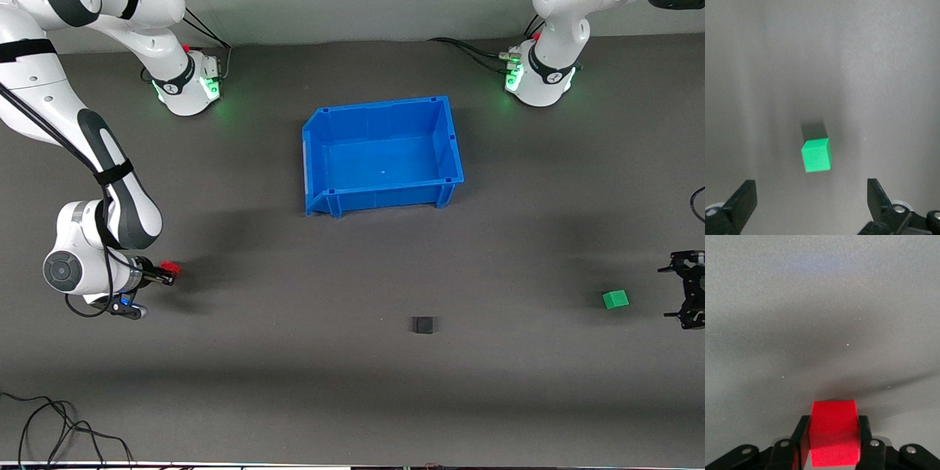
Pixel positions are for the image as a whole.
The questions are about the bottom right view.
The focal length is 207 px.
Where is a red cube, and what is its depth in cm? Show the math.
Position in the image: (834, 432)
Edges: (832, 401), (836, 466)
Size in the image = sqrt((836 - 832)^2 + (466 - 401)^2) = 65 px
Physical size ≈ 4.7 cm
Depth = focal length * physical size / size in the image = 207 * 4.7 / 65 = 15.0 cm
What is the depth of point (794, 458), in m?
0.107
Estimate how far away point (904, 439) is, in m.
0.191
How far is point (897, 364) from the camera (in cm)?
16.2
